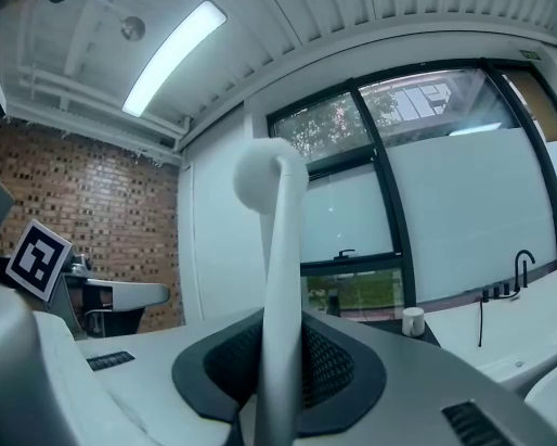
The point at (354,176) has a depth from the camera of 156 cm.
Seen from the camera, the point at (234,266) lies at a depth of 179 cm.
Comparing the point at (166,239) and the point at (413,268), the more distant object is the point at (166,239).
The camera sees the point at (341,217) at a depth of 159 cm.
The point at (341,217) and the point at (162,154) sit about 308 cm from each other.
